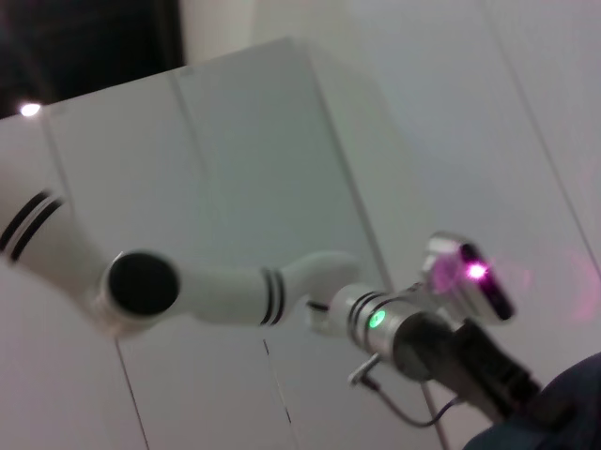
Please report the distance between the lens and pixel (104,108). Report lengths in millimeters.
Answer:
Looks like 1551 millimeters.
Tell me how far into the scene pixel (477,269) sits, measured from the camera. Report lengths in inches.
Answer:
Approximately 18.1 inches.
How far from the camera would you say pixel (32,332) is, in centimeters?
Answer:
Approximately 138.8 centimeters.
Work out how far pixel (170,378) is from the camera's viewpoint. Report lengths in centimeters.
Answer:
142.2 centimeters or so.
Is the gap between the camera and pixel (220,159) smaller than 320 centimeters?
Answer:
yes
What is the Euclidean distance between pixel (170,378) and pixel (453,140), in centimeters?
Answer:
It's about 92.6 centimeters.
